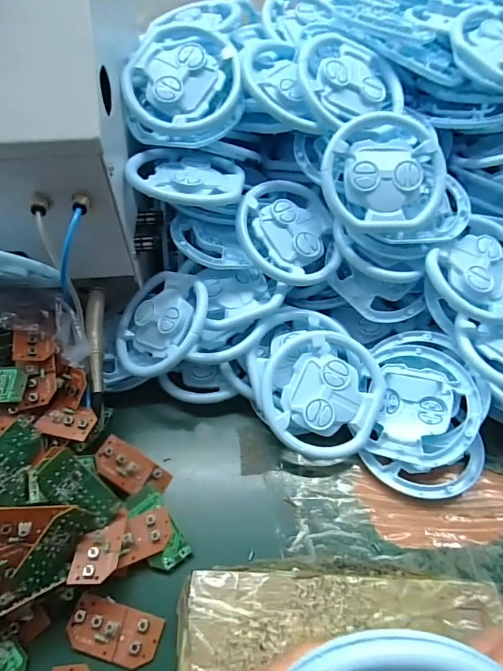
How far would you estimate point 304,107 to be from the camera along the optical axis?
0.351m

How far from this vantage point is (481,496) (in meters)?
0.332

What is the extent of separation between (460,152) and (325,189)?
204 mm

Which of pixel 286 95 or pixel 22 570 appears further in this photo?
pixel 286 95

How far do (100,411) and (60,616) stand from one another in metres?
0.139

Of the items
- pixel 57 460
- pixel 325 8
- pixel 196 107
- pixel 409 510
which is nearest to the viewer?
pixel 57 460

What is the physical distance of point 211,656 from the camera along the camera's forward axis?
24.3 centimetres

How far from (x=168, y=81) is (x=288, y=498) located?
0.363 m

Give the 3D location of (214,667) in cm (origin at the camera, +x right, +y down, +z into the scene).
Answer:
(-2.2, 19.5, 24.0)

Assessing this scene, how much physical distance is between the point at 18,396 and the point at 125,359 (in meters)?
0.090

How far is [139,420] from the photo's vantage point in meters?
0.385

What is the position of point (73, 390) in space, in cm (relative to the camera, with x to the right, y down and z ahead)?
(-14.2, 4.4, 32.3)

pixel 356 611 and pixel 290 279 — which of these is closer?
pixel 356 611

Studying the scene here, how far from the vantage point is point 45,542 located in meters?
0.265

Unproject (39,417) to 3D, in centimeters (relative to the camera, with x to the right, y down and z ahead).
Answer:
(-16.5, 6.4, 31.8)

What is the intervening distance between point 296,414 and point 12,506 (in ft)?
0.703

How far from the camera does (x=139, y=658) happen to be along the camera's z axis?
0.258m

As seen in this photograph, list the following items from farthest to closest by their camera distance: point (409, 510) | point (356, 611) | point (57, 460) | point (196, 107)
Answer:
point (196, 107), point (409, 510), point (57, 460), point (356, 611)

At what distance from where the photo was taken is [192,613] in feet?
0.843

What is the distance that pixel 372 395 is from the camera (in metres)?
0.343

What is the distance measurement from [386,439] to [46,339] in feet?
0.959

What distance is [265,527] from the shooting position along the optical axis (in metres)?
0.311
